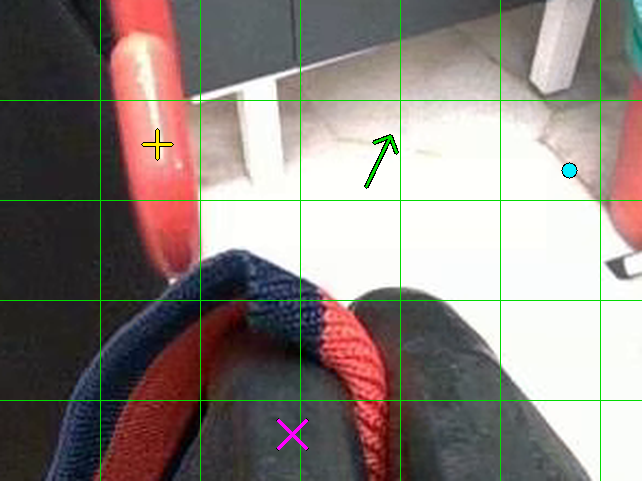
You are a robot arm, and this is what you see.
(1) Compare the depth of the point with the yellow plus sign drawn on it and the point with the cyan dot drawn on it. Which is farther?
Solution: The point with the cyan dot drawn on it is the farther one.
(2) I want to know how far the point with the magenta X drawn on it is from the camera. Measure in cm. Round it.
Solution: The depth is 6 cm.
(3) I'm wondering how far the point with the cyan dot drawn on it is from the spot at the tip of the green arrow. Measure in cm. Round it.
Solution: Just about 21 cm.
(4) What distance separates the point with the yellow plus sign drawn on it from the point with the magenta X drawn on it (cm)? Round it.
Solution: 4 cm
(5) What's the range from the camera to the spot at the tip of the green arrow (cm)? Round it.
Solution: Estimated at 115 cm.
